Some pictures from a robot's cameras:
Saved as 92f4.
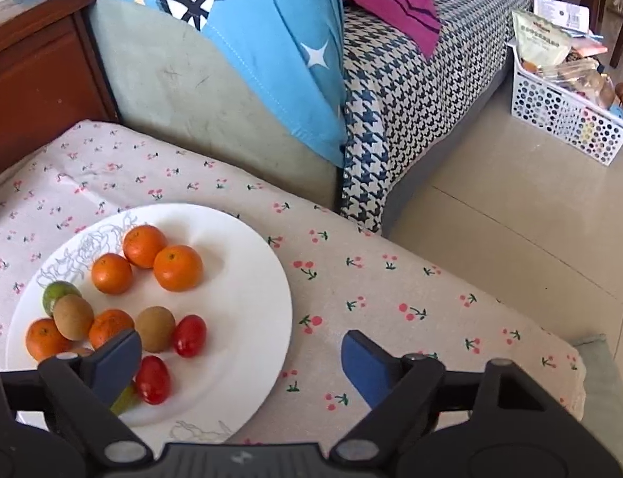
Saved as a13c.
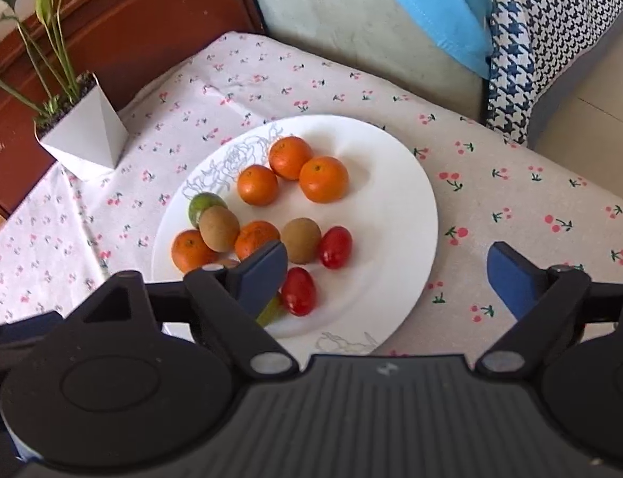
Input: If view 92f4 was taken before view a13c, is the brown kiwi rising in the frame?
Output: yes
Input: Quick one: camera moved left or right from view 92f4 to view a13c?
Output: left
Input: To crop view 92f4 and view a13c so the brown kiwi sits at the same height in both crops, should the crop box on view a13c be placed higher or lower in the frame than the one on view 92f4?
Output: higher
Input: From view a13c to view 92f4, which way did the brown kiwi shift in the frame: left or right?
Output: left
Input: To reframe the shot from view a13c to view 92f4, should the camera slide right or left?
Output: right
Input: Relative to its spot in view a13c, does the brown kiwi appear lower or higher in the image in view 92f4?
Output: lower
